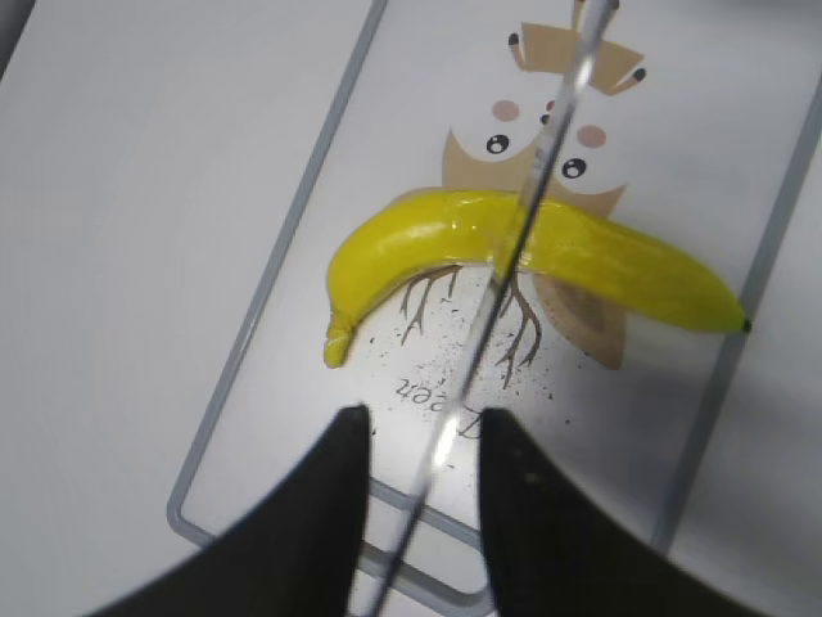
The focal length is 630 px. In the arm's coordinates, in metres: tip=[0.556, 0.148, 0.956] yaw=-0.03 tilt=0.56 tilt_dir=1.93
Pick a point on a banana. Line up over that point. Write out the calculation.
Banana: pixel (429, 230)
Spot straight below the gripper: (508, 419)
Offset right in the picture ≈ -0.030 m
Offset up in the picture ≈ 0.082 m
Picture right, in the arm's axes = (cos(yaw), sin(yaw)) = (cos(-0.03), sin(-0.03)) = (1.000, -0.030)
Picture up, in the arm's axes = (-sin(yaw), cos(yaw)) = (0.030, 1.000)
Move = offset right * picture right + offset up * picture up = -0.030 * (1.000, -0.030) + 0.082 * (0.030, 1.000) = (-0.028, 0.083) m
Target = tip + move = (0.556, 0.148) + (-0.028, 0.083) = (0.528, 0.231) m
Length of the move = sqrt((-0.028)^2 + 0.083^2) = 0.088 m
Lined up before the move (within 0.02 m)? 0.088 >= 0.02, so no
